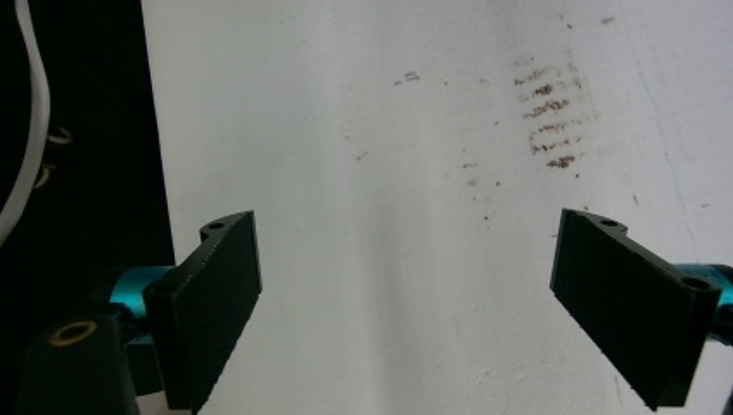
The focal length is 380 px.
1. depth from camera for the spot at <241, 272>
Its depth is about 0.093 m.
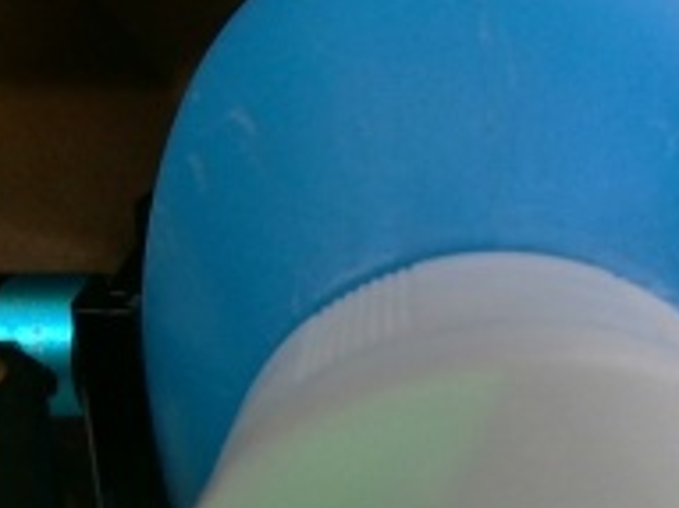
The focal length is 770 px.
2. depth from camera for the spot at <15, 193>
Its depth is about 0.135 m.
